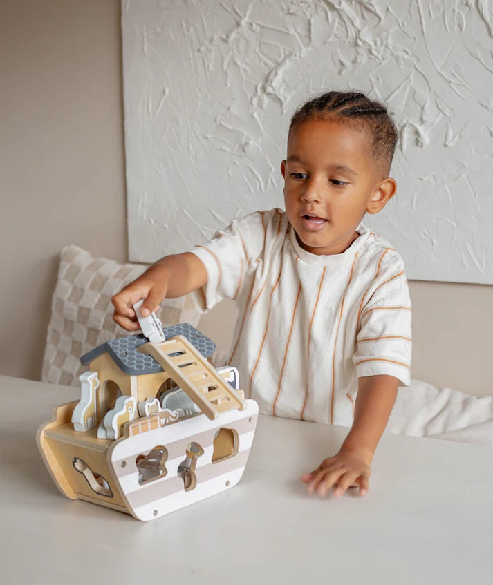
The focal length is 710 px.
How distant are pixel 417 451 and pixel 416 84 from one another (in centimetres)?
114

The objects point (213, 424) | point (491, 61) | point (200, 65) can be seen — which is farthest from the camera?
point (200, 65)

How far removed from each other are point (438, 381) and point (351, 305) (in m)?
0.90

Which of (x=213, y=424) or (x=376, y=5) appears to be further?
(x=376, y=5)

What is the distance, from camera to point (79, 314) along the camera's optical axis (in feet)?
7.25

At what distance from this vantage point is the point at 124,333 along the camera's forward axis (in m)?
2.11

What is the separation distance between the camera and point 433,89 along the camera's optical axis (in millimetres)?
1776

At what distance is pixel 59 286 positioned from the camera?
229 centimetres

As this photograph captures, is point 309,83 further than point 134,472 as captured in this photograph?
Yes

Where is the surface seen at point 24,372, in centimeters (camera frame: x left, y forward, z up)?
(81, 260, -29)

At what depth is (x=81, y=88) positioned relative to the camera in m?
2.29

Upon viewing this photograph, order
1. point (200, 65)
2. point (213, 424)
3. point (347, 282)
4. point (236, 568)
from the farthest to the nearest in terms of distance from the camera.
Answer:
point (200, 65) > point (347, 282) > point (213, 424) > point (236, 568)

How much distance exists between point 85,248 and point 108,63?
60cm

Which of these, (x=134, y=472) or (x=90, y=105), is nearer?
(x=134, y=472)

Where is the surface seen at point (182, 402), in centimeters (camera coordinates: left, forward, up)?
(7, 80, -12)

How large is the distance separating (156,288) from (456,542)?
0.50 m

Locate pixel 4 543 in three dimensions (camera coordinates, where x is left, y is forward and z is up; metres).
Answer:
(0.24, 0.69, -0.24)

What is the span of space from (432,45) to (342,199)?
2.84 feet

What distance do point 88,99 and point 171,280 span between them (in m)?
1.37

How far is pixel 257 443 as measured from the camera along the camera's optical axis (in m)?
0.96

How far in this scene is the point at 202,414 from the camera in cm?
79

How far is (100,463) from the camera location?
0.72 meters

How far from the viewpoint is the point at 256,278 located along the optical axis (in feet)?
4.18
